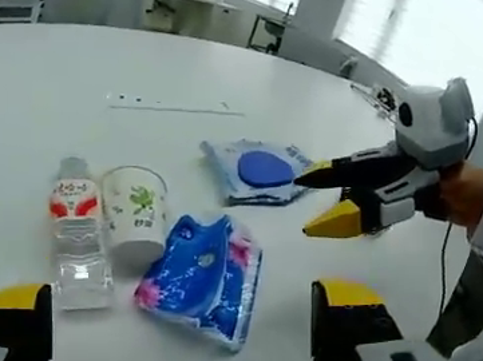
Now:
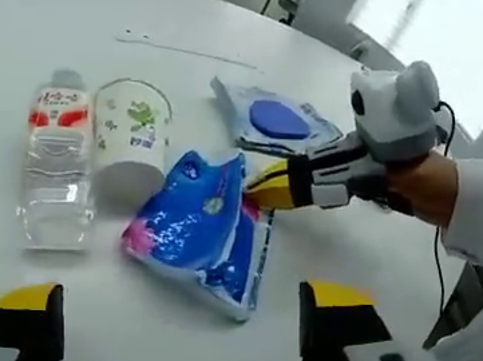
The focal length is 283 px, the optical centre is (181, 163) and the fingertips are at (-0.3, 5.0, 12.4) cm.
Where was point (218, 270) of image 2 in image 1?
[212, 314]
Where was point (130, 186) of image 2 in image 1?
[137, 258]
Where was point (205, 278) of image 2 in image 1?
[199, 324]
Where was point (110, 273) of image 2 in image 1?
[124, 323]
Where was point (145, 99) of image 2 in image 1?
[142, 183]
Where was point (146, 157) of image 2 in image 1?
[148, 235]
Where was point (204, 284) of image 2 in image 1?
[199, 328]
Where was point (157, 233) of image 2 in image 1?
[162, 288]
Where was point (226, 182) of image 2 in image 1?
[216, 239]
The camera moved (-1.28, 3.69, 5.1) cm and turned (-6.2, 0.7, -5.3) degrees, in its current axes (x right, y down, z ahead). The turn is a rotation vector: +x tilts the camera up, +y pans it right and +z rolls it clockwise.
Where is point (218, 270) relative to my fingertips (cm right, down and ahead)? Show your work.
In image 1: (212, 314)
Lens distortion: significant, but it mostly cancels in the depth
Corrected for the turn = (212, 314) rotated by (6.2, -0.7, 5.3) degrees = (195, 278)
Shift in x = 195 - 218 = -23 px
Pixels from centre = 195 - 181 = 14 px
Depth = (focal length * move right - pixels from centre * move ahead) / shift = (283 * (-1.28) - 14 * 5.1) / (-23) = (-362.24 - 71.4) / (-23) = -433.64 / (-23) = 18.9 cm
Right of the camera ~ 2.6 cm
Down from the camera ~ 7.6 cm
Offset = (right, down, depth) - fingertips = (2.6, 7.6, 18.9) - (-0.3, 5.0, 12.4) = (2.9, 2.6, 6.5) cm
If I closed now, would that point be between the fingertips? no
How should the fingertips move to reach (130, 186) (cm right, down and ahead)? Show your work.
In image 1: (137, 258)
Lens distortion: too large to triangulate
Depth by eye ~ 20.7 cm
Right of the camera = (x - centre x) * depth / focal length = (130 - 181) * 20.7 / 283 = -3.7 cm
Down from the camera = (y - centre y) * depth / focal length = (186 - 163) * 20.7 / 283 = 1.7 cm
Offset = (right, down, depth) - fingertips = (-3.7, 1.7, 20.7) - (-0.3, 5.0, 12.4) = (-3.4, -3.3, 8.3) cm
If I closed now, would that point be between the fingertips? no
